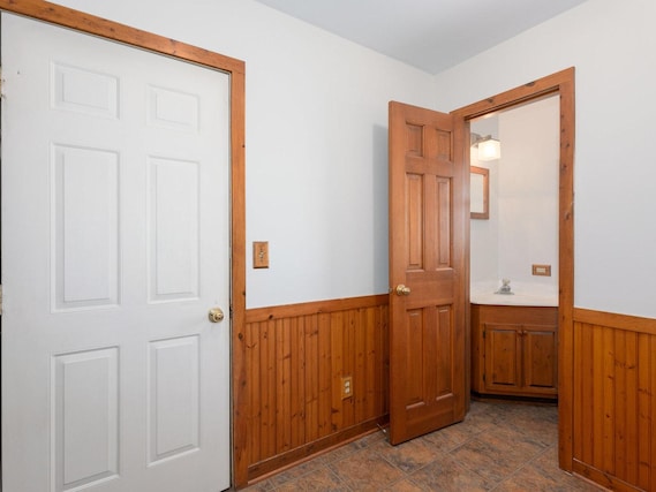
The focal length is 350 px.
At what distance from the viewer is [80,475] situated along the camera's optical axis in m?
1.47

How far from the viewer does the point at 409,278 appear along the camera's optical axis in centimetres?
223

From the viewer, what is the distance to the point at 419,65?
2563 millimetres

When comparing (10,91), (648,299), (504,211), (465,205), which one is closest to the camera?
(10,91)

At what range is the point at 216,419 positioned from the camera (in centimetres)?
176

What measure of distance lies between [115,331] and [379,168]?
176 centimetres

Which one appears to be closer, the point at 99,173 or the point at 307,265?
the point at 99,173

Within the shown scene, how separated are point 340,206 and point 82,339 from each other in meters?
1.47

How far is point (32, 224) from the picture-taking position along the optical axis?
54.1 inches

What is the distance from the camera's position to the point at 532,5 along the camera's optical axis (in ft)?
6.26

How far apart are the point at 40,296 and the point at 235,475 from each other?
1232 millimetres

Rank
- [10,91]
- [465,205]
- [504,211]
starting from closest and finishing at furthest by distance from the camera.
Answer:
[10,91] → [465,205] → [504,211]

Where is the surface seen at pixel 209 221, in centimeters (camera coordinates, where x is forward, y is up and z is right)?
(175, 12, -59)

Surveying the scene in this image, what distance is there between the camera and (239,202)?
1.80 metres

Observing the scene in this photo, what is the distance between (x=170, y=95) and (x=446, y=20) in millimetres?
1588

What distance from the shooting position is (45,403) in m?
1.40

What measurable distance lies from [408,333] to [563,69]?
69.2 inches

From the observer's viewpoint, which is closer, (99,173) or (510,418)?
(99,173)

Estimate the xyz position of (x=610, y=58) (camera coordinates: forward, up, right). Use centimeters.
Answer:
(178, 95, 143)

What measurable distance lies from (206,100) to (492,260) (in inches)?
115

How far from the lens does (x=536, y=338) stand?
2717 millimetres

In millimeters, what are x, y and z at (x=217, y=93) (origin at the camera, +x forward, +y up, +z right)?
(1764, 758, -551)
